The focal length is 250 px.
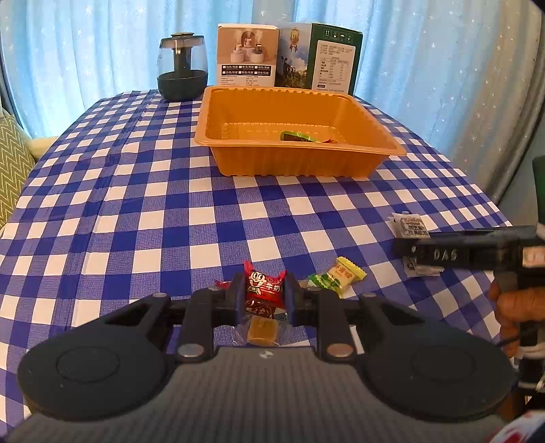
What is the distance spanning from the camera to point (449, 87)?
70.5 centimetres

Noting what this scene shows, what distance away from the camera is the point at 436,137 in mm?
866

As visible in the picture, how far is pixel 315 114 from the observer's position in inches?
17.38

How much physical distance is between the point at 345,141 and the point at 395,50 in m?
0.595

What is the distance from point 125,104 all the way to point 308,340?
644mm

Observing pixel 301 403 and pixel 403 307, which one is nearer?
pixel 301 403

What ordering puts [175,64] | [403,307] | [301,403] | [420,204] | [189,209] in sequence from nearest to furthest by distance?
[301,403]
[403,307]
[189,209]
[420,204]
[175,64]

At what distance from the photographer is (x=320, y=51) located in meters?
0.423

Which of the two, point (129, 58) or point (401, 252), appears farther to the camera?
point (129, 58)

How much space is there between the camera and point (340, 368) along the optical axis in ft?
0.172

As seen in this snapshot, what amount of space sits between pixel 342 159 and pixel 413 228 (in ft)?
0.404

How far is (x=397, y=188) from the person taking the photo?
34.0 centimetres

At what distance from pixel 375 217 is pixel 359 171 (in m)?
0.079

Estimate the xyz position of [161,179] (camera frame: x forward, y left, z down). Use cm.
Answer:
(30.7, 13.5, -4.7)

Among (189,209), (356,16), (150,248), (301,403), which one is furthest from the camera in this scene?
(356,16)

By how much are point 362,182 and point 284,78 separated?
362 mm

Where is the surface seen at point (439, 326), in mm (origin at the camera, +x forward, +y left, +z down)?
(61, -55, 35)

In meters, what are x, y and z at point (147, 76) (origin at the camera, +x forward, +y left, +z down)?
(0.758, 0.432, -0.508)

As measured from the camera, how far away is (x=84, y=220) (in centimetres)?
24.3

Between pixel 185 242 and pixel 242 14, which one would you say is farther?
pixel 242 14

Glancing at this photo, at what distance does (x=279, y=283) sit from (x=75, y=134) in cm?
52.2

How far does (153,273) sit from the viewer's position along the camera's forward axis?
20.9 centimetres

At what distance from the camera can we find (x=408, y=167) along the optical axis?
0.393 m
